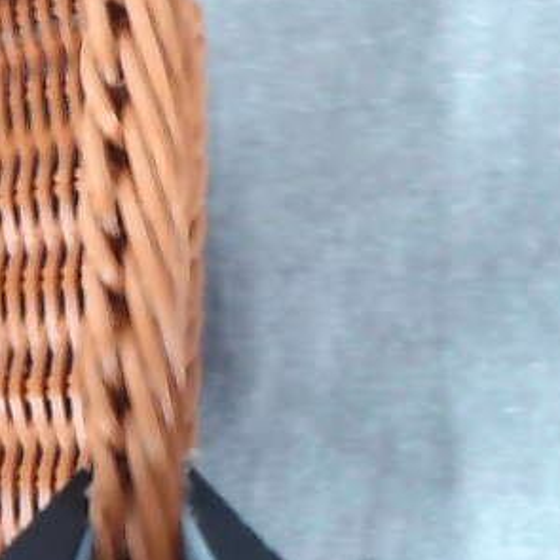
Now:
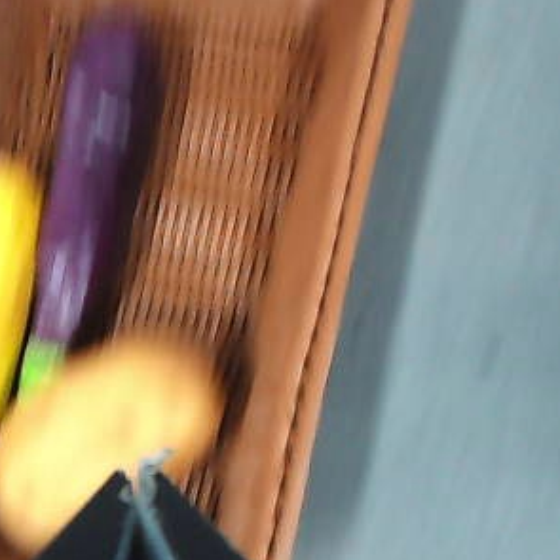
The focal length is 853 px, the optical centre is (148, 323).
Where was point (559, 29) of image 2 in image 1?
out of view
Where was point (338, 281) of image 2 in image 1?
out of view
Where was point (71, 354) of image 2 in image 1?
out of view
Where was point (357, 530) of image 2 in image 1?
out of view
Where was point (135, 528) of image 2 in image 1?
on the gripper
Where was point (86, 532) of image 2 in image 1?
on the gripper
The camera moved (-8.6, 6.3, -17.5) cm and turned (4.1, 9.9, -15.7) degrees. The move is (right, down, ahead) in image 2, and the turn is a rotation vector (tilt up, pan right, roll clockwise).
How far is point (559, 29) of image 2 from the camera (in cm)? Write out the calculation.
In image 1: out of view, so can't triangulate
Depth by eye ~ 36.5 cm
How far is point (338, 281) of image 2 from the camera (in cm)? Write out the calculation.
In image 1: out of view, so can't triangulate
Depth by eye ~ 30.4 cm
